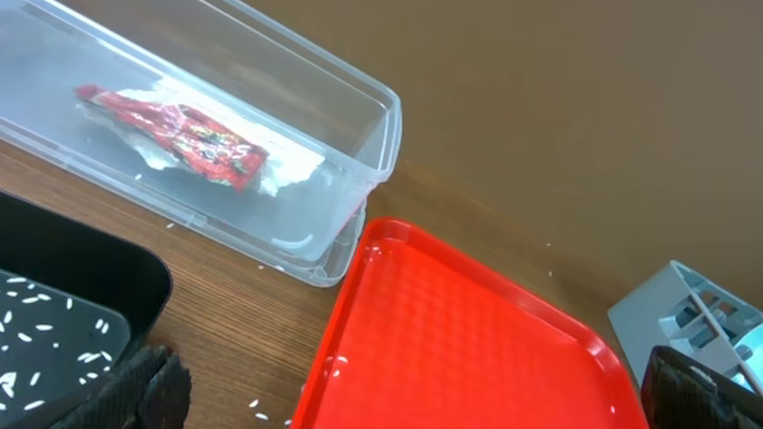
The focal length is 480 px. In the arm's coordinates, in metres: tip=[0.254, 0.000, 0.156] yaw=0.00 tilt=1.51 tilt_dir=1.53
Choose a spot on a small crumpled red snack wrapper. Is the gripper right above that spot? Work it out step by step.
Small crumpled red snack wrapper: at (181, 138)
Where the gripper would land: below the image
Gap right in the image ≈ -0.111 m
Gap up in the image ≈ 0.235 m
Image right, in the arm's axes = (cos(yaw), sin(yaw)) = (cos(0.00), sin(0.00)) = (1.000, 0.000)
Image up, in the arm's axes = (-sin(yaw), cos(yaw)) = (0.000, 1.000)
Move = gap right · image right + gap up · image up = -0.111 · (1.000, 0.000) + 0.235 · (0.000, 1.000) = (-0.111, 0.235) m
Goal = tip + move = (0.254, 0.000) + (-0.111, 0.235) = (0.143, 0.235) m
Length of the move = √((-0.111)² + 0.235²) = 0.260 m
Lined up (within 0.02 m)? 0.260 ≥ 0.02, so no
